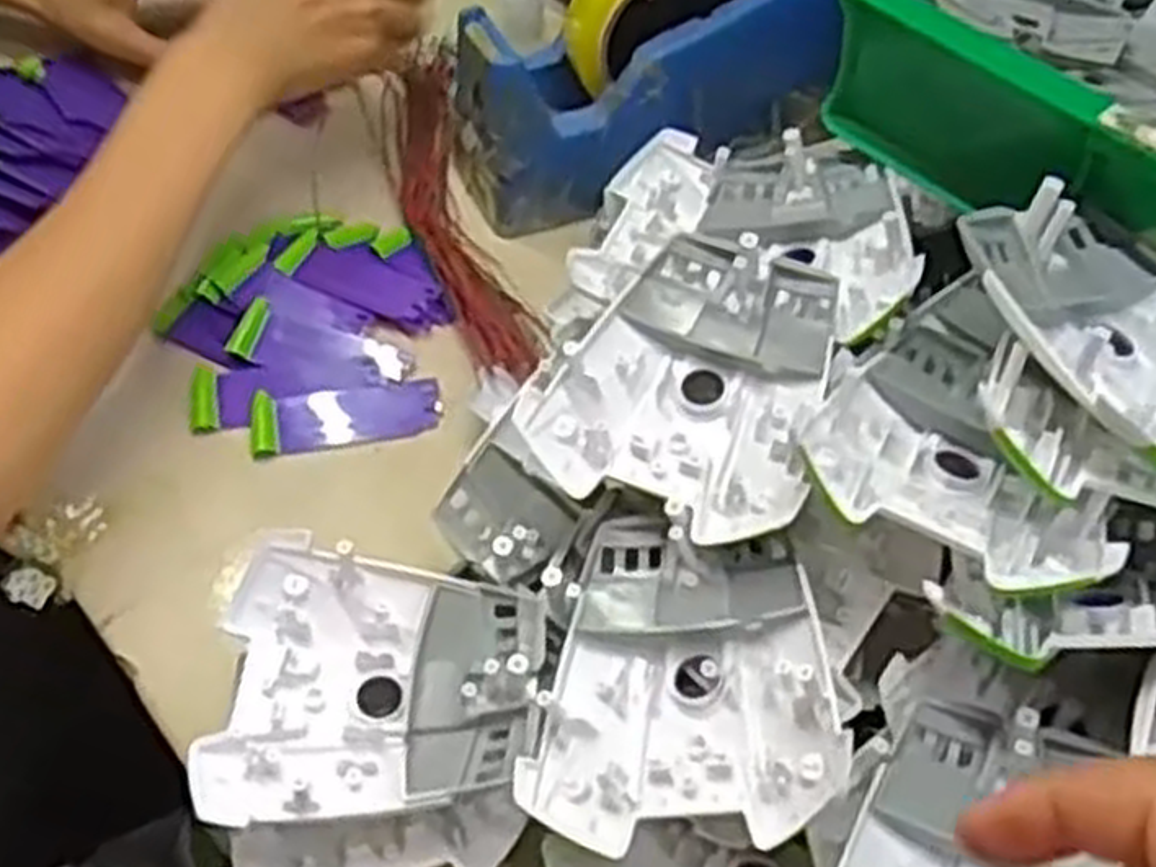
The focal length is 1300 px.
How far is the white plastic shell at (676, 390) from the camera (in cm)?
46.3
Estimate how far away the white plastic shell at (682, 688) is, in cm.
41.6
